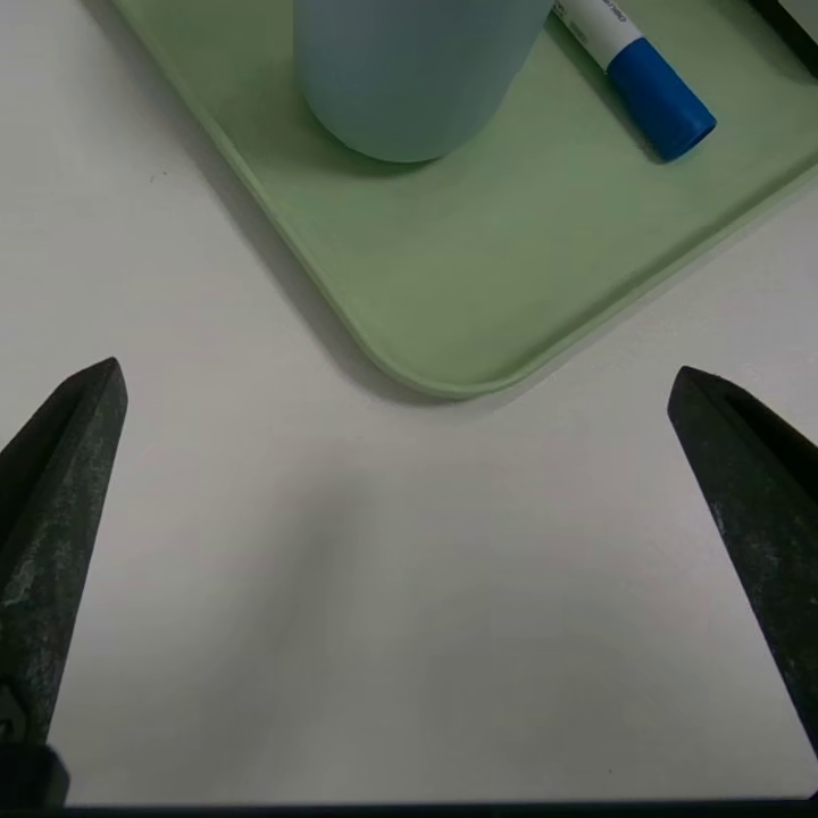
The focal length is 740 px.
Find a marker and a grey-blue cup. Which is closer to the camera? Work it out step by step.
Marker: at (670, 115), depth ≈ 23.5 cm
Grey-blue cup: at (408, 64), depth ≈ 18.5 cm
Depths: 18.5 < 23.5
Answer: grey-blue cup
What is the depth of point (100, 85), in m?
0.237
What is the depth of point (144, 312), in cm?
22.0
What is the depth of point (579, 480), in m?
0.218
